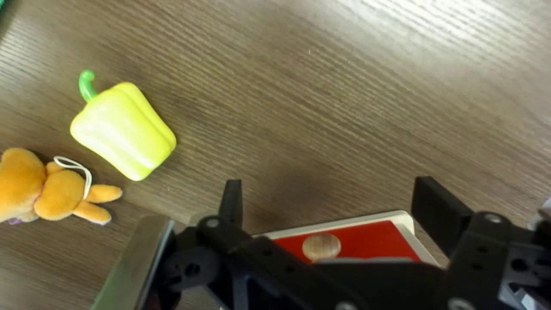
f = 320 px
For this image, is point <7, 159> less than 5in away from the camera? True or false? False
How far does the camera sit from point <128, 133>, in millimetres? 210mm
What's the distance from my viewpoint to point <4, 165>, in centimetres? 21.8cm
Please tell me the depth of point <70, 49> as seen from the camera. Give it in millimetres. 231mm
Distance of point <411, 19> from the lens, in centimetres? 21.8cm
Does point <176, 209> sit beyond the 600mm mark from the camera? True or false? False
